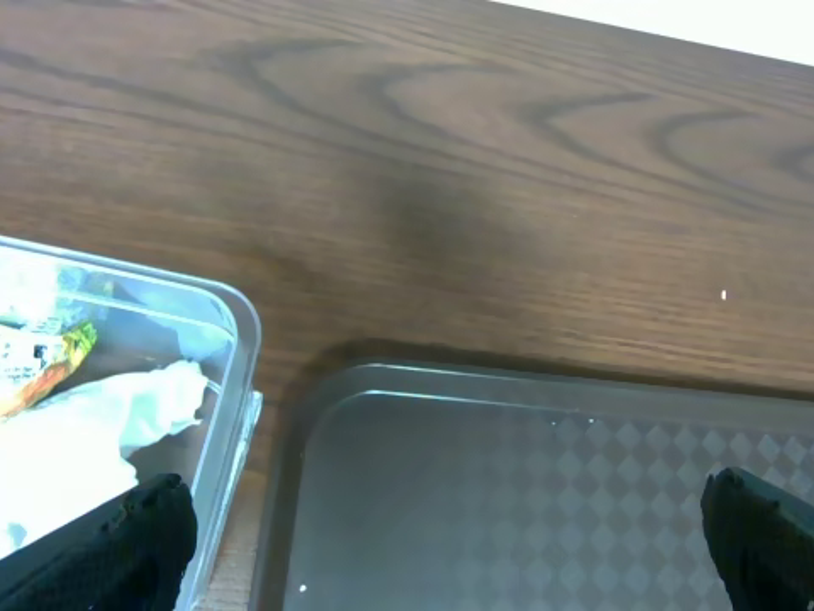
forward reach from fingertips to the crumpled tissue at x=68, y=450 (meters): 0.11
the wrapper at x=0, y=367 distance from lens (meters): 0.22
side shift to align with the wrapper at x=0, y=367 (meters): left 0.18
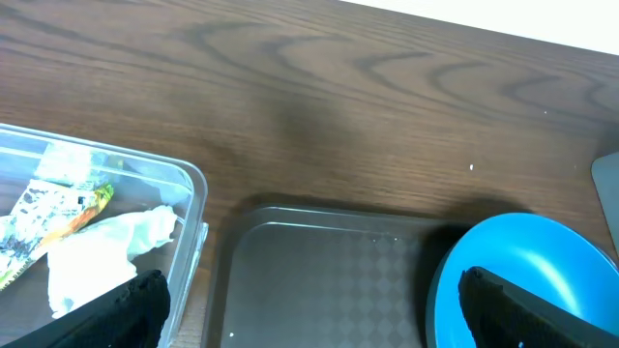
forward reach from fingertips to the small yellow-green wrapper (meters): 0.11
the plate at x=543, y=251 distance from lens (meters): 0.31
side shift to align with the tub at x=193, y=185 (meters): left 0.07
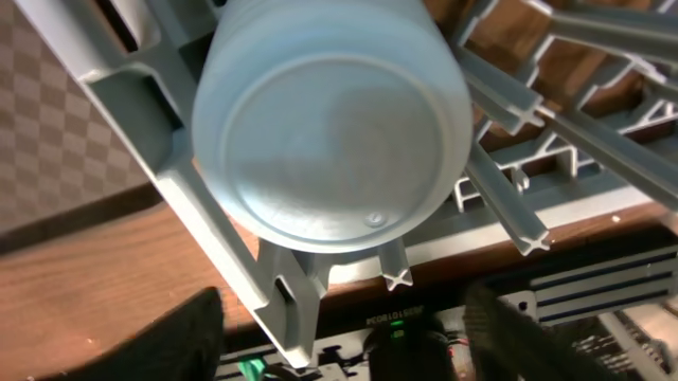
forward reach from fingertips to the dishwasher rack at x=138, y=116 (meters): 0.03
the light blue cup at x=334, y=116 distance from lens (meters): 0.07
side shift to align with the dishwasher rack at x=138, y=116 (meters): left 0.06
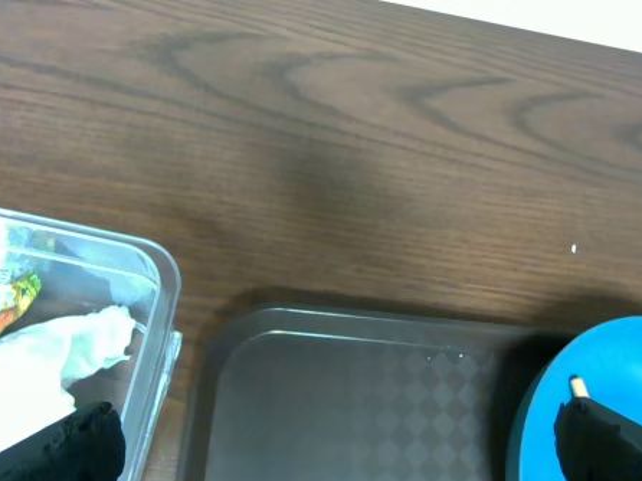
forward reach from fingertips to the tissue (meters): 0.11
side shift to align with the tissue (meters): left 0.16
